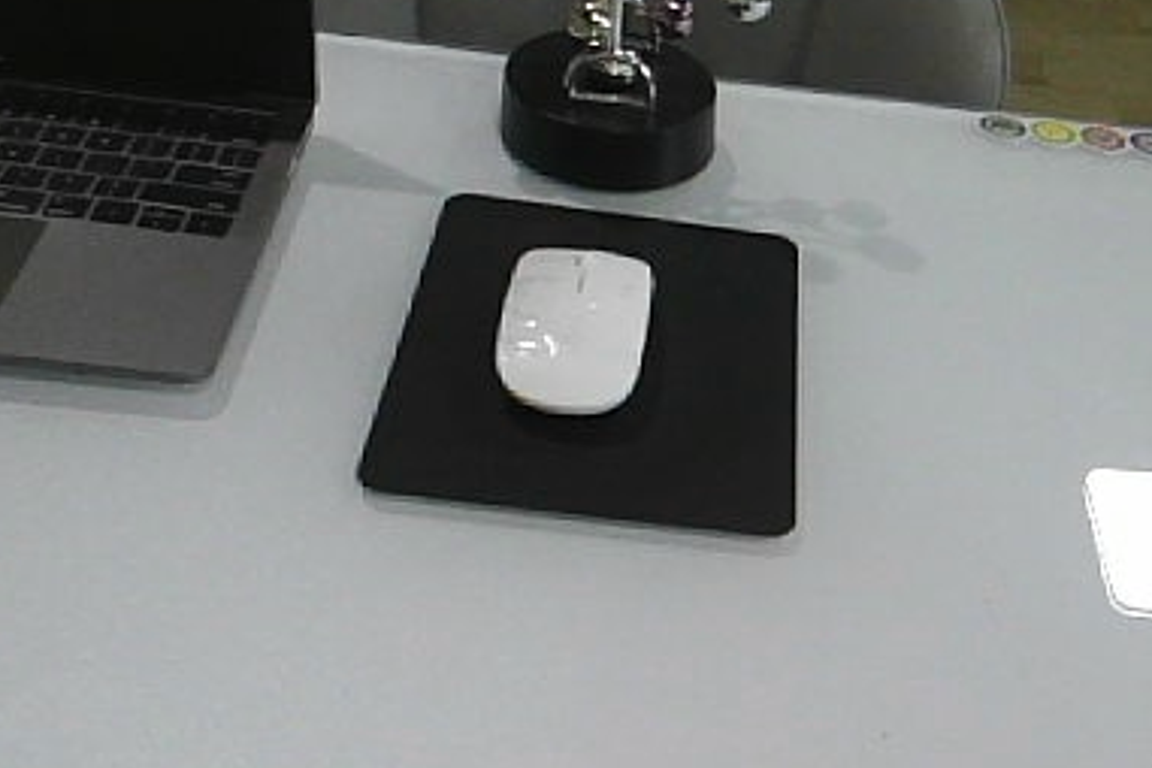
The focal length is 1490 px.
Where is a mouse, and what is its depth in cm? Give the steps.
Pixel: (569, 346)
Opposite edges: (499, 320), (645, 341)
Size in the image = sqrt((645 - 499)^2 + (341 - 320)^2) = 148 px
Real size ≈ 5.9 cm
Depth = focal length * real size / size in the image = 1490 * 5.9 / 148 = 59.4 cm
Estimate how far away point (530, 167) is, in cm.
71.6
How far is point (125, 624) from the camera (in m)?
0.488
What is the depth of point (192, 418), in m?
0.561
